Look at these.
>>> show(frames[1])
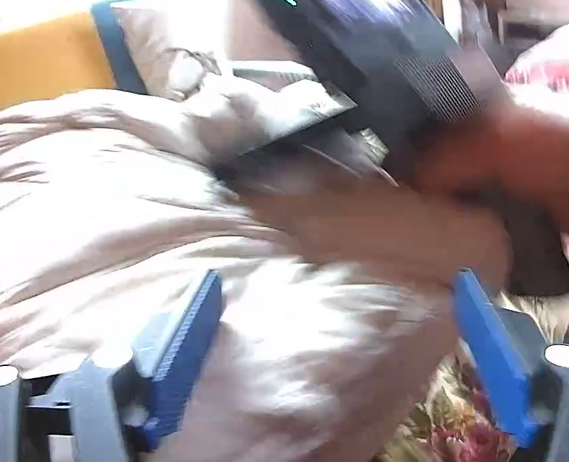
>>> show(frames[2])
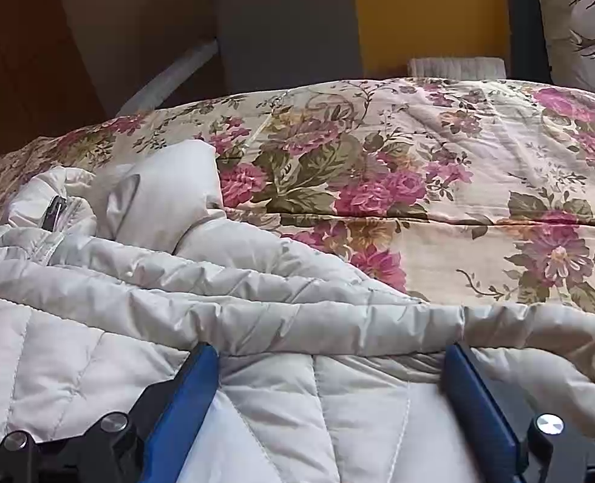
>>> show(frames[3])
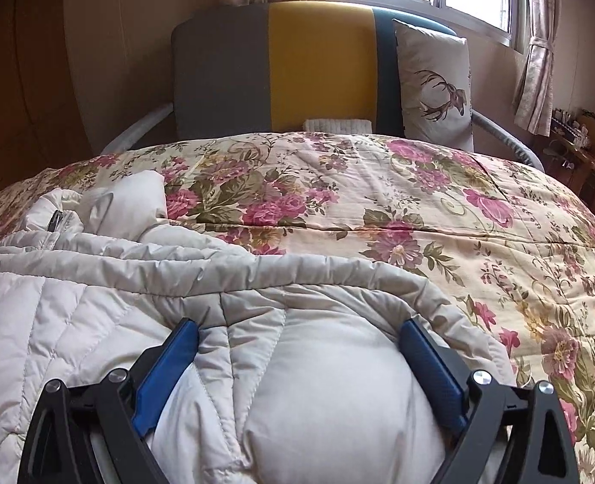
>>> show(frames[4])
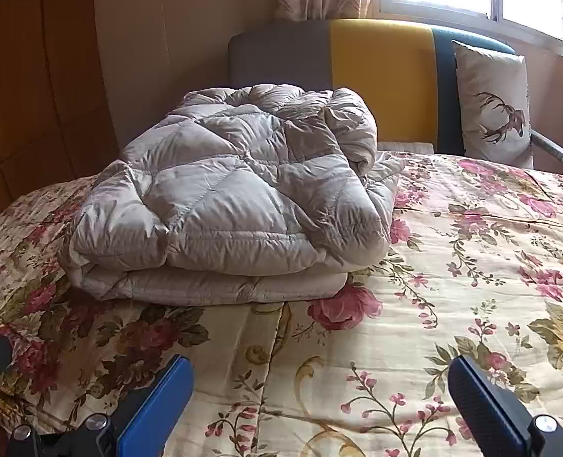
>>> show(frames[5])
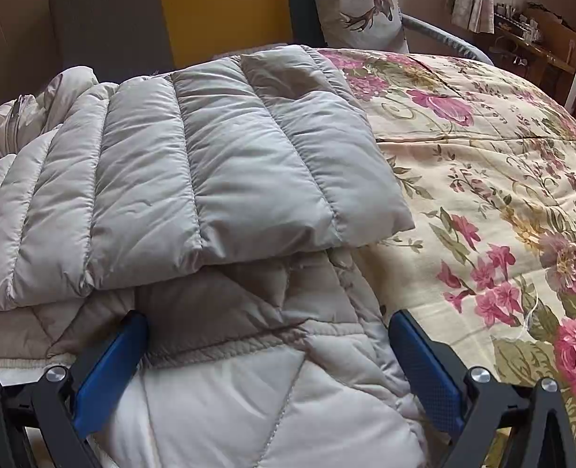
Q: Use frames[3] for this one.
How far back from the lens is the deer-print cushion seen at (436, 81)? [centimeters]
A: 70.6
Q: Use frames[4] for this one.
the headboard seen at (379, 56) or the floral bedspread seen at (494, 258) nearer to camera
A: floral bedspread
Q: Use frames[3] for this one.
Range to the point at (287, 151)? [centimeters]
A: 31.5
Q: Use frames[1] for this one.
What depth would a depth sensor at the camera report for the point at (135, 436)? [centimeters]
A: 7.4
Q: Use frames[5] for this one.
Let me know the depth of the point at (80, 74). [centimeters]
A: 20.8
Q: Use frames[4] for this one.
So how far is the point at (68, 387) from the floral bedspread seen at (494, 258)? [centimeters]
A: 39.3
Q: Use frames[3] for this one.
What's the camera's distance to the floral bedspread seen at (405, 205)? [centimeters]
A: 23.9
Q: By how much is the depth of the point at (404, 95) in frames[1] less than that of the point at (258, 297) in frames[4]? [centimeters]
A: 7.7
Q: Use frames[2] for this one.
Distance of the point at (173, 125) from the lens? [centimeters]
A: 35.8
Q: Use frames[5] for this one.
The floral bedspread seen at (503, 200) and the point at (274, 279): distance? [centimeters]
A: 18.3
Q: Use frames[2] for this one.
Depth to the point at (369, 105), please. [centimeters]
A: 30.4
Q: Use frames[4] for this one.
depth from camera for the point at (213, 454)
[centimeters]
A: 13.0
